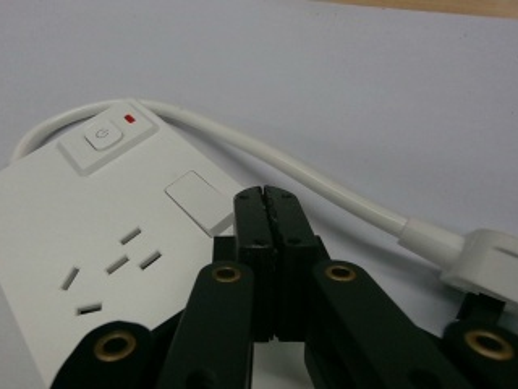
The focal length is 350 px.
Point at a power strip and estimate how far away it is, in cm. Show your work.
Location: (97, 216)
Endpoints: (4, 291), (217, 167)
Apparent size = √((217 − 4)² + (291 − 167)²) = 246 px
Actual size ≈ 8.3 cm
Depth = focal length × actual size ÷ apparent size = 350 × 8.3 ÷ 246 = 11.8 cm
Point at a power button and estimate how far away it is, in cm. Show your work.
Location: (102, 133)
Endpoints: (89, 143), (114, 126)
Apparent size = √((114 − 89)² + (143 − 126)²) = 30 px
Actual size ≈ 1.3 cm
Depth = focal length × actual size ÷ apparent size = 350 × 1.3 ÷ 30 = 15.2 cm
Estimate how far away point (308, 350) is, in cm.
7.7
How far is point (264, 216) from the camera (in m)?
0.092
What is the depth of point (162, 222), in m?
0.122
